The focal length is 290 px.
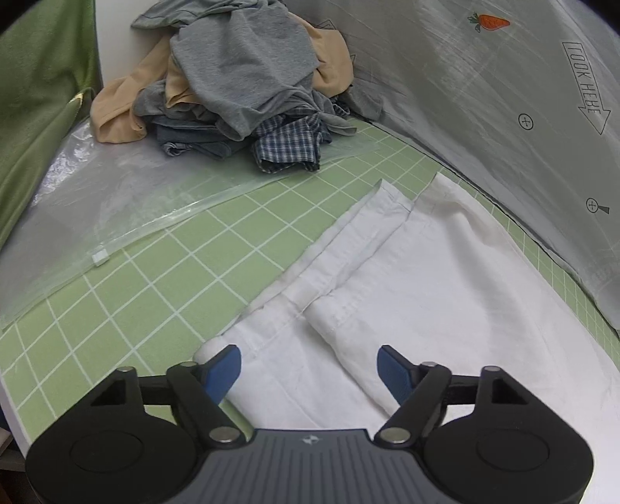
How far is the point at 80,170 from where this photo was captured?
27.7 centimetres

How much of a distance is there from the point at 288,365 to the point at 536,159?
19.64 inches

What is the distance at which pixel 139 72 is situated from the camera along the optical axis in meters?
0.318

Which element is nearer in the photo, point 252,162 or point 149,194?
point 149,194

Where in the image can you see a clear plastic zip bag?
(97, 202)

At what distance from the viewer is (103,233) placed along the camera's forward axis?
0.768 ft

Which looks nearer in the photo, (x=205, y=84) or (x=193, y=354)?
(x=193, y=354)

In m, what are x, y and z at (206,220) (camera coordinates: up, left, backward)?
(0.058, 0.103, -0.271)

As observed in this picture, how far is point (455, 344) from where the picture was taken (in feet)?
0.802

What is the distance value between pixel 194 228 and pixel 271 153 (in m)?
0.127

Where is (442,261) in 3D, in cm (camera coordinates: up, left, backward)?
(2.1, -14.9, -30.2)

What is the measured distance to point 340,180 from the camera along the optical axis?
351mm

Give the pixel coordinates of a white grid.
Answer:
(163, 268)

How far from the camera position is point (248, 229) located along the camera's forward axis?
0.275m

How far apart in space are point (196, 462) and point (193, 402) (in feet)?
0.080

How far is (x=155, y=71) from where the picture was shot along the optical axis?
0.322 metres

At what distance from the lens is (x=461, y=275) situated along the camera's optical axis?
293 millimetres

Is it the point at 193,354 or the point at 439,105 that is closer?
the point at 193,354

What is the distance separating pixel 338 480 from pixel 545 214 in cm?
56.1
